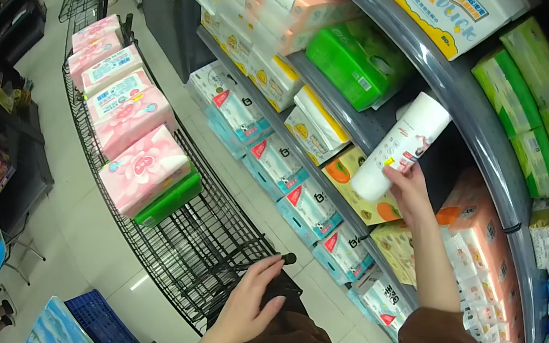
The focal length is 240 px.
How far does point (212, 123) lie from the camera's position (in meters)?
1.26

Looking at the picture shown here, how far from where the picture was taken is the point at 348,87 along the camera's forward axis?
1.817 feet

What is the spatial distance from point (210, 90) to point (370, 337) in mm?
2072

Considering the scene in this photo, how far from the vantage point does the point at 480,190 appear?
0.53 m

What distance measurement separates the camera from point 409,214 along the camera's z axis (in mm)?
404

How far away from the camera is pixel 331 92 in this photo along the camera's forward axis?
59.4 centimetres

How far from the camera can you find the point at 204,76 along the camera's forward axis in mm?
1303

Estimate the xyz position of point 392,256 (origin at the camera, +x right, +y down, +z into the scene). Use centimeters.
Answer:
(46.4, 33.6, 81.9)

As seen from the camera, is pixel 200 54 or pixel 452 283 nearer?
pixel 452 283

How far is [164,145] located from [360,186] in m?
0.37

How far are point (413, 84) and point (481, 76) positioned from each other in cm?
26.6

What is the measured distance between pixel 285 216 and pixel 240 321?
1008mm

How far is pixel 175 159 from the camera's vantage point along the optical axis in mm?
346

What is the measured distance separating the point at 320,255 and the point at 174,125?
112.4cm

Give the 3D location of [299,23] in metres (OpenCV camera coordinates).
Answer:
(0.046, -0.320, 0.441)

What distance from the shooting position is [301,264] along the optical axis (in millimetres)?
1447

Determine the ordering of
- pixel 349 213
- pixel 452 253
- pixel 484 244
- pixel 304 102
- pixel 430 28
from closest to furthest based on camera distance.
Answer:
pixel 430 28 → pixel 484 244 → pixel 452 253 → pixel 304 102 → pixel 349 213

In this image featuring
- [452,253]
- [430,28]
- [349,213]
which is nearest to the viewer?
[430,28]

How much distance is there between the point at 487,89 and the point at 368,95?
288mm

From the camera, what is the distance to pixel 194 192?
466mm

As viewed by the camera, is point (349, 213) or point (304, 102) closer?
point (304, 102)

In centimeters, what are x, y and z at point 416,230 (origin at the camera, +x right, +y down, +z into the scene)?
(26.8, 11.0, 38.6)
